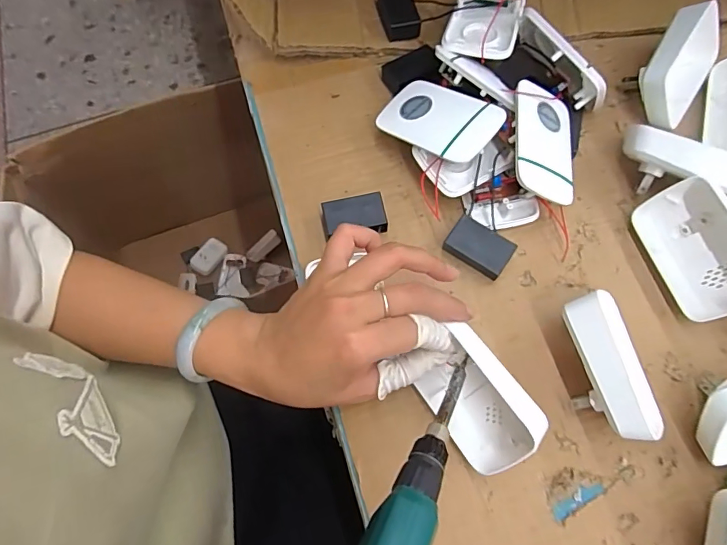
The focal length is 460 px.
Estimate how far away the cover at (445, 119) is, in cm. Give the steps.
Opposite edges: (392, 97), (490, 141)
Actual size: about 8.3 cm
Size in the image = sqrt((490 - 392)^2 + (141 - 97)^2) = 107 px
Depth = focal length * actual size / size in the image = 460 * 8.3 / 107 = 35.7 cm
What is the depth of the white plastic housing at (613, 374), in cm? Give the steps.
Opposite edges: (580, 297), (638, 440)
Actual size: about 10.3 cm
Size in the image = sqrt((638 - 580)^2 + (440 - 297)^2) = 154 px
Depth = focal length * actual size / size in the image = 460 * 10.3 / 154 = 30.8 cm
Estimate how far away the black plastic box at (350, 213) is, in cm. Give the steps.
Opposite edges: (322, 223), (385, 211)
Actual size: about 5.1 cm
Size in the image = sqrt((385 - 322)^2 + (223 - 211)^2) = 64 px
Depth = focal length * actual size / size in the image = 460 * 5.1 / 64 = 36.7 cm
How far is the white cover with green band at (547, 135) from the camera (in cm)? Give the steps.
Opposite edges: (543, 89), (544, 199)
Actual size: about 8.4 cm
Size in the image = sqrt((544 - 543)^2 + (199 - 89)^2) = 110 px
Depth = focal length * actual size / size in the image = 460 * 8.4 / 110 = 35.1 cm
